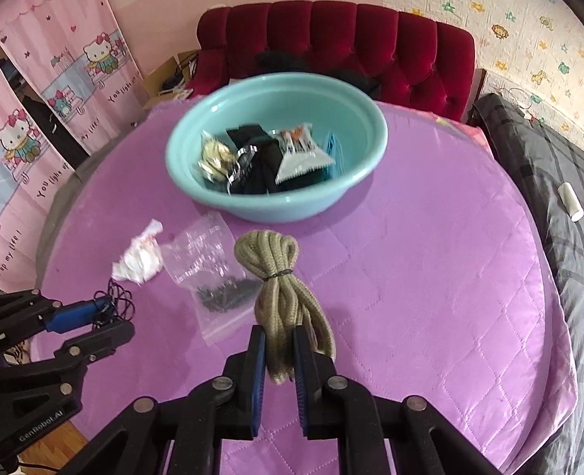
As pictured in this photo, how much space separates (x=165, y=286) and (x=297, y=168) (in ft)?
0.722

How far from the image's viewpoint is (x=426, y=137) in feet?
1.275

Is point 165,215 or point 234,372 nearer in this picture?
point 234,372

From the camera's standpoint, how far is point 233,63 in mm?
979

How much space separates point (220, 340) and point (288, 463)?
0.511ft

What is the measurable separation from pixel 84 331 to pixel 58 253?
0.243 meters

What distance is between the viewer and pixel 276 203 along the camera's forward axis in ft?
0.732

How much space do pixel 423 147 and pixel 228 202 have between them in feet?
1.104

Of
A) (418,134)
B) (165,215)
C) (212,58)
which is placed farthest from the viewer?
(212,58)

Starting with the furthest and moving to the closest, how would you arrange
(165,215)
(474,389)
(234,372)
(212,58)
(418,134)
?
1. (212,58)
2. (418,134)
3. (165,215)
4. (474,389)
5. (234,372)

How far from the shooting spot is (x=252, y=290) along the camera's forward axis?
11.01 inches

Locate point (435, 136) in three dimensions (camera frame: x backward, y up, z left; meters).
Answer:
(-0.390, 0.189, -0.259)

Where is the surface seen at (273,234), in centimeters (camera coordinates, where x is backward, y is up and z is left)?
(-15.4, 0.2, 1.1)

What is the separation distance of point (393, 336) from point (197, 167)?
312 millimetres

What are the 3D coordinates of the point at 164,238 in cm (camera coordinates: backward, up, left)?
(-33.0, 0.2, 17.8)

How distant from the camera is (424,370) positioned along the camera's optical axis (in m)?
0.217

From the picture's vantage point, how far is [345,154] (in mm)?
351

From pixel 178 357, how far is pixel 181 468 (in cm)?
25.6

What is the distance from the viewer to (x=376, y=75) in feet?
2.964

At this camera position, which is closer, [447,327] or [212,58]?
[447,327]

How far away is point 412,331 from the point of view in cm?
24.1

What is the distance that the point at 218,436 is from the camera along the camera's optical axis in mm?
51

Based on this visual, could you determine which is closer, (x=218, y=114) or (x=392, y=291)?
(x=392, y=291)
